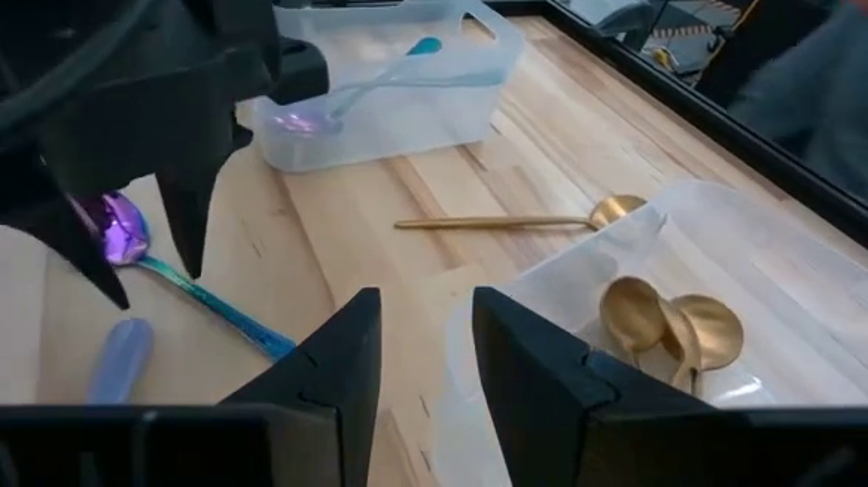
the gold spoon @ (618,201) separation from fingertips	272 millimetres
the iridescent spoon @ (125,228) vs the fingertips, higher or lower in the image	higher
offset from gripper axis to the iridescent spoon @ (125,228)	150 millimetres to the left, 37 millimetres down
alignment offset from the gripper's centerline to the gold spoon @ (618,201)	148 millimetres to the right, 49 millimetres down
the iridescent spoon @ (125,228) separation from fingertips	209 millimetres
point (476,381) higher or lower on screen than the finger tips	lower
